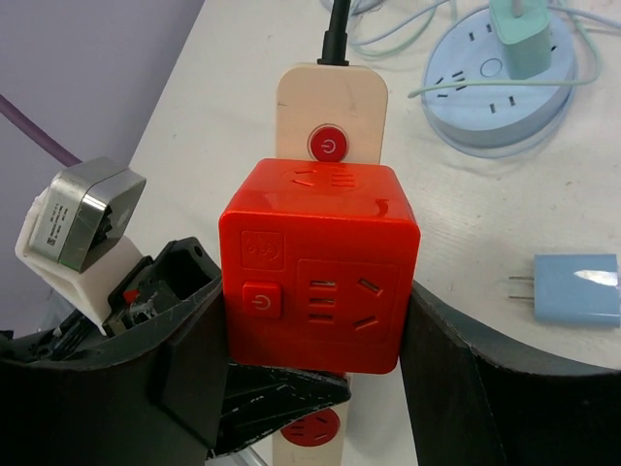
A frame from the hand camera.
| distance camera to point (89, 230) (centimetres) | 15.9 |
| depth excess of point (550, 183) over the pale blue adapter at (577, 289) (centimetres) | 4.5 |
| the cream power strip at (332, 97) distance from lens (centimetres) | 15.2 |
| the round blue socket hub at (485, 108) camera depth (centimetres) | 27.0 |
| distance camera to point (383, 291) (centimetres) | 11.6 |
